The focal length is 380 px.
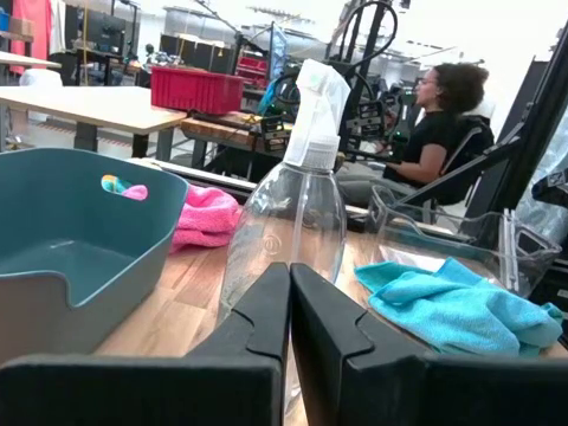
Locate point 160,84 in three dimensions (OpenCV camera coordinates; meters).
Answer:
(-0.689, -0.713, 2.085)

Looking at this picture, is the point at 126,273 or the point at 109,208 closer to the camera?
the point at 126,273

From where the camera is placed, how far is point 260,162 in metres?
1.920

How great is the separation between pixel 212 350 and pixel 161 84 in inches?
88.75

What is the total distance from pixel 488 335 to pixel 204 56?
450.6 cm

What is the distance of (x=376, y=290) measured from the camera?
534mm

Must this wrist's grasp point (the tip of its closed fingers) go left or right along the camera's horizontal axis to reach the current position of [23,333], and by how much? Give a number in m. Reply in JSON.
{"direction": "left", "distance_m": 0.157}

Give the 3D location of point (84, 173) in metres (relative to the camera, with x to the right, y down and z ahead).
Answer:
(-0.237, -0.047, 0.438)

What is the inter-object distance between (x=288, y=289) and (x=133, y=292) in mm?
301

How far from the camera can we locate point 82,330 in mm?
266

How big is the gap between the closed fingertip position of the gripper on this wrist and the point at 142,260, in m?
0.261

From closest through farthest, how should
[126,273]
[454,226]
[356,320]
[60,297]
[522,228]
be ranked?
[356,320] → [60,297] → [126,273] → [522,228] → [454,226]

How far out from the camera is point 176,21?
187.11 inches

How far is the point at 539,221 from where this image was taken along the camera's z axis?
3339 mm

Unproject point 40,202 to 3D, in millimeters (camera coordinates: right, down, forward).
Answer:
(-280, -12, 419)

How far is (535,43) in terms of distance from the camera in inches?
139.94

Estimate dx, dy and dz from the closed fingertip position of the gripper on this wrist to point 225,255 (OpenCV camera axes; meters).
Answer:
(-0.086, 0.039, 0.430)

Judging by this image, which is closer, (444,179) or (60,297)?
(60,297)

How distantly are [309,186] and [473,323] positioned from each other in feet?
0.974

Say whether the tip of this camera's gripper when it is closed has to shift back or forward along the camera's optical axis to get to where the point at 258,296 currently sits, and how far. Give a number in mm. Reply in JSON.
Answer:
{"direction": "back", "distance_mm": 29}

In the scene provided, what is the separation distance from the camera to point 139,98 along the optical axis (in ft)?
7.339

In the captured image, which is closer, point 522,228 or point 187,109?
point 522,228

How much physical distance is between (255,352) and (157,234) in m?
0.403

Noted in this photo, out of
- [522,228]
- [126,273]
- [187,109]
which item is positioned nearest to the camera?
[126,273]

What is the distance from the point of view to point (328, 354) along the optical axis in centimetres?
7.0

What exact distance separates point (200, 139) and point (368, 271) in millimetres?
1428

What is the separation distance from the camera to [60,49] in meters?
4.456
